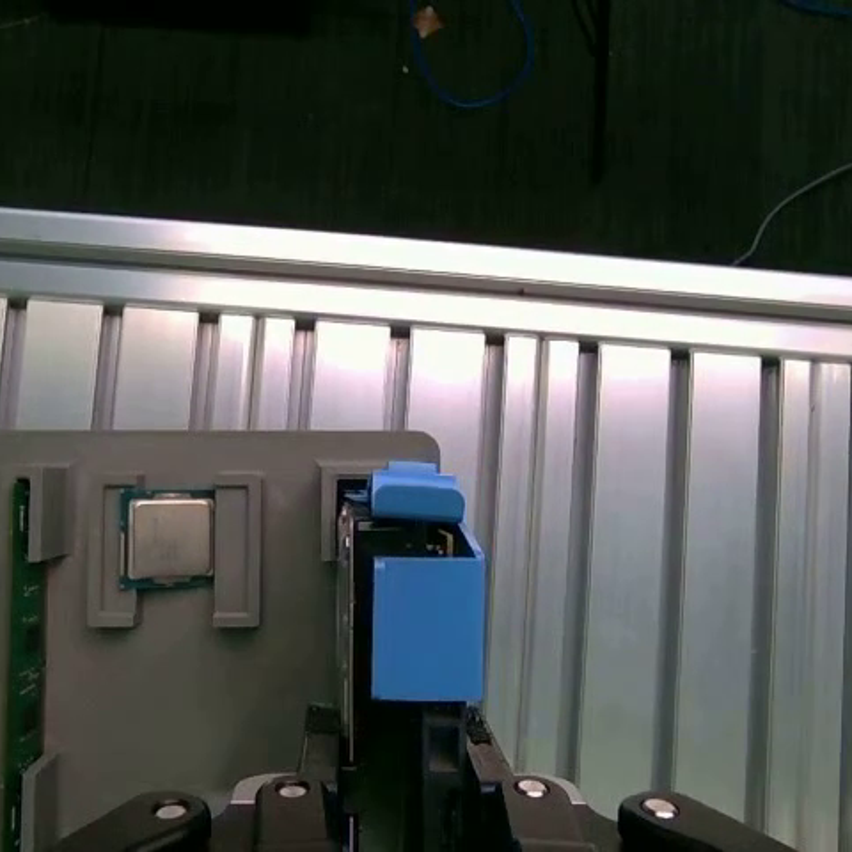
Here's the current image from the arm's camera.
I need the width of the square chip at (167,538).
Answer:
1.2 inches.
How far does the camera sit from the green memory strip at (18,675)?
Answer:
9.9 inches.
